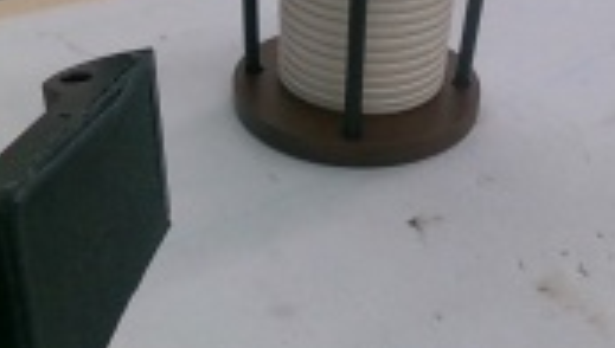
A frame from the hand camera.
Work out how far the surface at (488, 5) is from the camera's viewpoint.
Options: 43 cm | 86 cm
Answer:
43 cm
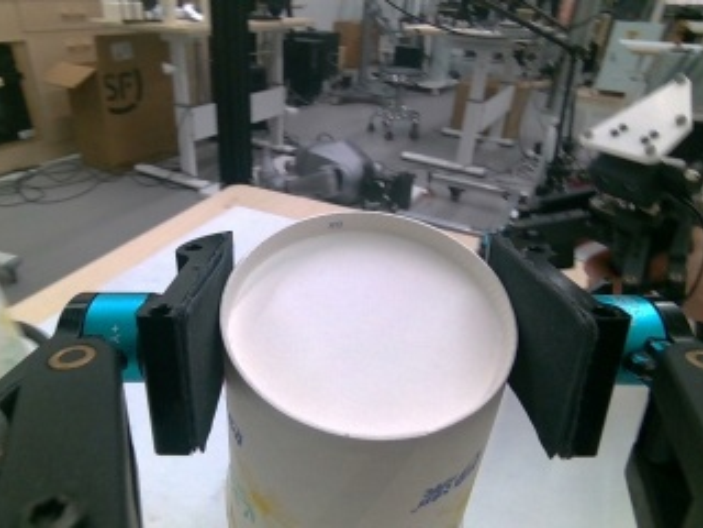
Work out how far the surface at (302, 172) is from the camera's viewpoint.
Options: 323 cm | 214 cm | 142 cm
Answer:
214 cm
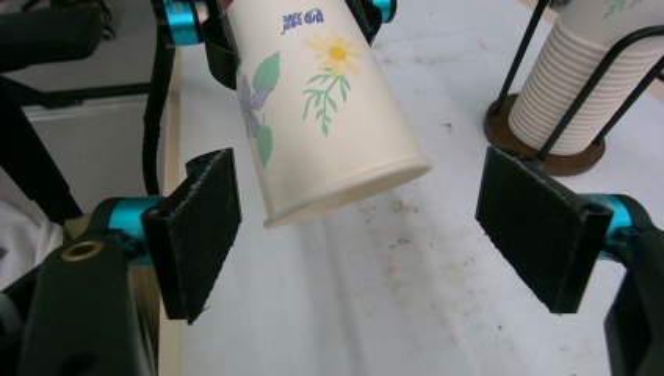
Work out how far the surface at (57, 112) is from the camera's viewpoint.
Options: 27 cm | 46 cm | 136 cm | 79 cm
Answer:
136 cm
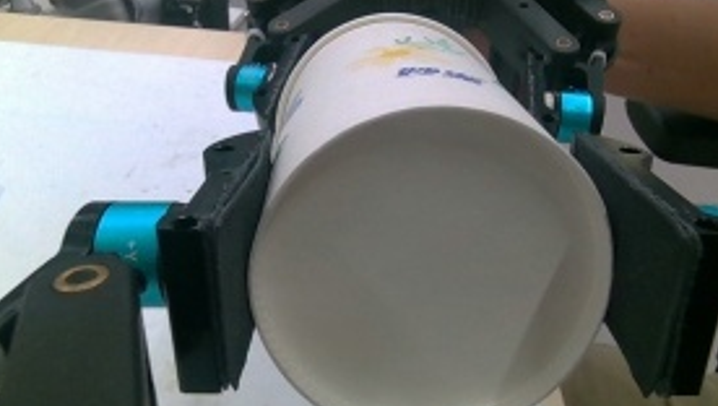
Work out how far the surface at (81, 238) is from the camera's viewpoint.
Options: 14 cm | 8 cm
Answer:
8 cm
